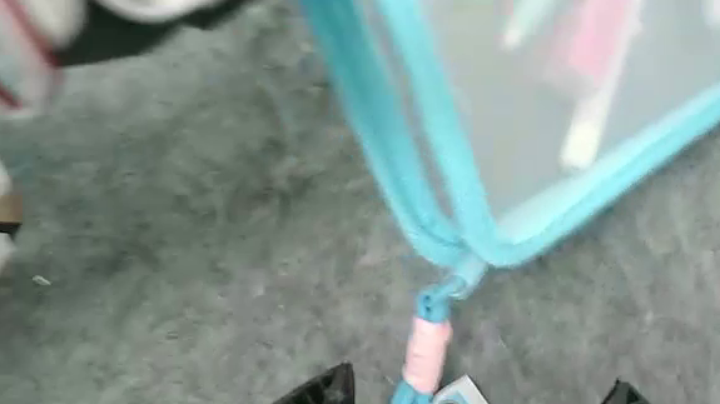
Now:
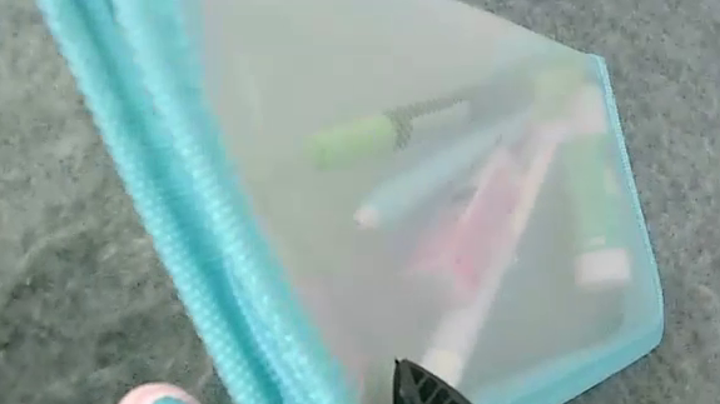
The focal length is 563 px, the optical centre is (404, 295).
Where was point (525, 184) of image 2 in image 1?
out of view
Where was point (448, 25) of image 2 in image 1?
out of view
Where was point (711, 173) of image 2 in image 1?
out of view
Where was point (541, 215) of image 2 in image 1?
out of view
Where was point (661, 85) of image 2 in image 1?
out of view
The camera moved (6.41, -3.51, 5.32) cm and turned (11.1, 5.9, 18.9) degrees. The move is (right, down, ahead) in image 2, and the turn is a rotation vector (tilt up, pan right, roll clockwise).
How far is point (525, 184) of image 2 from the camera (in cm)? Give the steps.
Match in image 1: out of view, so can't triangulate
Depth by eye: about 19.3 cm
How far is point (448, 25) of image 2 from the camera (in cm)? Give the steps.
Match in image 1: out of view, so can't triangulate
Depth by eye: about 19.6 cm
